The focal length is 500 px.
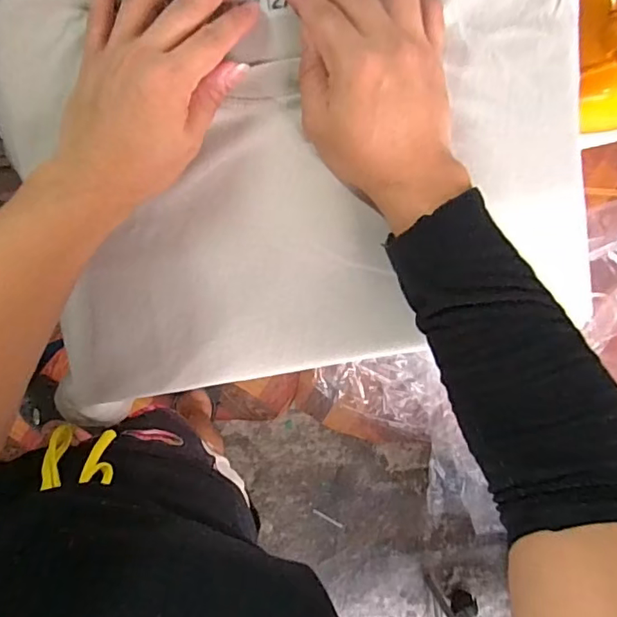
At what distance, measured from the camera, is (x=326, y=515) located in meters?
1.39

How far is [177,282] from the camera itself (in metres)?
0.36

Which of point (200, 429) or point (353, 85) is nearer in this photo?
point (353, 85)

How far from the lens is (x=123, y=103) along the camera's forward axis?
279mm

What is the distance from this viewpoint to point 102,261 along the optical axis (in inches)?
13.58

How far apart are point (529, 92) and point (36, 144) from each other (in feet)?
1.11

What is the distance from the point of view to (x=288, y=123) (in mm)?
345

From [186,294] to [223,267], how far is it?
3.3 cm

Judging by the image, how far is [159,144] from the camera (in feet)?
0.97

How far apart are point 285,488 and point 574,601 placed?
3.894 feet

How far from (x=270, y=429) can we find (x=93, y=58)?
1129mm

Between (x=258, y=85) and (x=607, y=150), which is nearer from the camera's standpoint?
(x=258, y=85)

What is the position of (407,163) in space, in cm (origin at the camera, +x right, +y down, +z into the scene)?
(5.8, -8.7, 31.3)

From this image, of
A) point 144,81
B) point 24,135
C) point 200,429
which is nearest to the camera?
point 144,81

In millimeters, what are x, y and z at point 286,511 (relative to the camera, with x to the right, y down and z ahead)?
(-64, 553, 1368)

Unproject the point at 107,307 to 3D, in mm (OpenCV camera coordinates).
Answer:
(-148, -1, 354)

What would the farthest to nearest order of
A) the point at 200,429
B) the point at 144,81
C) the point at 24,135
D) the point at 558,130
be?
the point at 200,429
the point at 558,130
the point at 24,135
the point at 144,81

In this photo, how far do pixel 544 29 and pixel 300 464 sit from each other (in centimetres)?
118.4

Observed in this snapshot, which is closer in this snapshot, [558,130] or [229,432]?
[558,130]

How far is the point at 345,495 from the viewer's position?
1.39 m

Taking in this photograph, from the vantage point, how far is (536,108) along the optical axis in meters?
0.36

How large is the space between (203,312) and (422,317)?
0.15 metres

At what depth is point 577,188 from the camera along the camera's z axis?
0.38 meters
